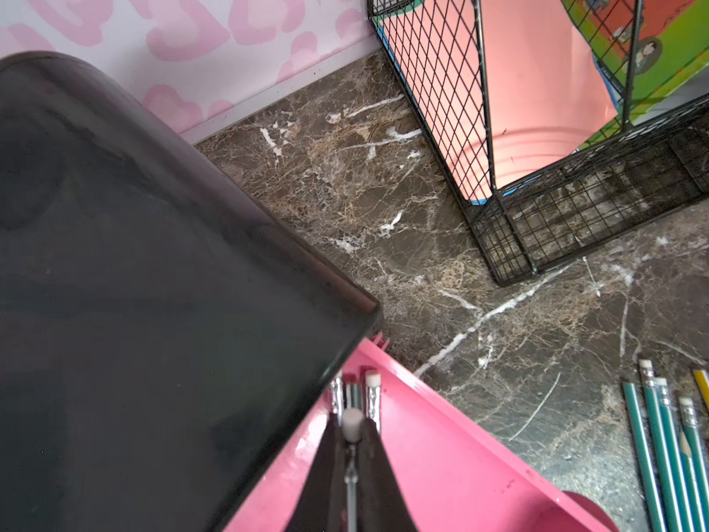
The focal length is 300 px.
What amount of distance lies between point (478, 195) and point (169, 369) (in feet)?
0.830

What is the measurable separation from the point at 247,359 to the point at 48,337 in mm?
73

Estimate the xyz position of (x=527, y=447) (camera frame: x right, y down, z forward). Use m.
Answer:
(0.139, 0.136, 0.241)

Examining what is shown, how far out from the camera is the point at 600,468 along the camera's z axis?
0.232m

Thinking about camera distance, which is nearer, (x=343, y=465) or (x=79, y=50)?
(x=343, y=465)

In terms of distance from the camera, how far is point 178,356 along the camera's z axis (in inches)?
3.82

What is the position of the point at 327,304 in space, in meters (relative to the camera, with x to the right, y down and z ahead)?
(-0.009, 0.012, 0.098)

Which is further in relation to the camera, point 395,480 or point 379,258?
point 379,258

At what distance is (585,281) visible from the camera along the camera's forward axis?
0.259 meters

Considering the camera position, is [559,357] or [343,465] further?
[559,357]

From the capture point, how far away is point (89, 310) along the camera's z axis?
0.103 meters

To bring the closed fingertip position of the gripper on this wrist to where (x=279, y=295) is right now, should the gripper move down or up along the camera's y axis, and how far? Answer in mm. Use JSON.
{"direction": "up", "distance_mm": 41}

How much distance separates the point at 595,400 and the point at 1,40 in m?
0.535

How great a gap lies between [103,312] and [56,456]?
0.045 meters

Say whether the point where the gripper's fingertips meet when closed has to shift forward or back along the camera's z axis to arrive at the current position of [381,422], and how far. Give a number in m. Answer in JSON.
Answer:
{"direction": "forward", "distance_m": 0.046}

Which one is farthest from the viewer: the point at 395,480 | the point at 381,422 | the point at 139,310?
the point at 381,422

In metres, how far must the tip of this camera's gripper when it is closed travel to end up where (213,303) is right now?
0.060

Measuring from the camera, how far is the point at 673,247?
25.6cm

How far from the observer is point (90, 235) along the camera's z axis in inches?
4.26

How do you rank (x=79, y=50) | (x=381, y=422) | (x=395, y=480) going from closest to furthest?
(x=395, y=480)
(x=381, y=422)
(x=79, y=50)

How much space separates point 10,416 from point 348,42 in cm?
39.2

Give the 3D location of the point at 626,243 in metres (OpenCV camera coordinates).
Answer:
(0.236, -0.019, 0.261)

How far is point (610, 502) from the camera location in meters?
0.227

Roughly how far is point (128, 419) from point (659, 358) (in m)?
0.350

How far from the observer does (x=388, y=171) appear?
0.299 m

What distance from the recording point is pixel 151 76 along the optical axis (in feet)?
0.959

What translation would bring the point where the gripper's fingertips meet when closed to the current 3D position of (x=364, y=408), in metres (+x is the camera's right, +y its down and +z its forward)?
(0.005, 0.011, 0.043)
